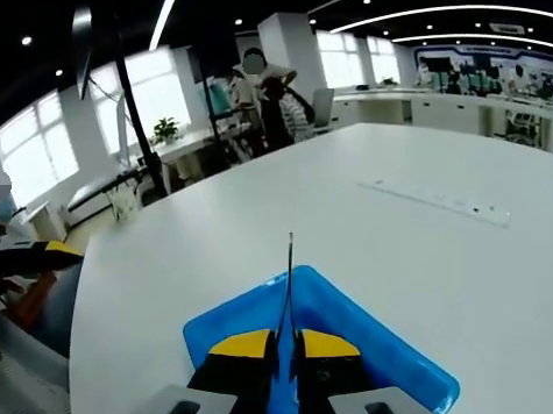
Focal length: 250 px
(1) Tell me which of point (462, 76) and point (332, 266) sits nearer to the lens.
Solution: Point (332, 266) sits closer.
(2) Say the depth of point (462, 368).
Solution: The depth is 12.1 centimetres.
(3) Which is closer to where the photo was taken from, point (456, 250) or point (279, 197)?
Solution: Should be point (456, 250).
(4) Camera distance of point (163, 223)?
Solution: That's 50.8 centimetres.
(5) Give the depth of point (98, 280) relative to the camera.
Solution: Close to 34.9 centimetres.
(6) Length of the straight line joining point (332, 266) and point (279, 197)?
Solution: ~24.1 centimetres
(7) dist point (462, 368) to point (456, 250)?
Solution: Estimated: 15.7 centimetres.
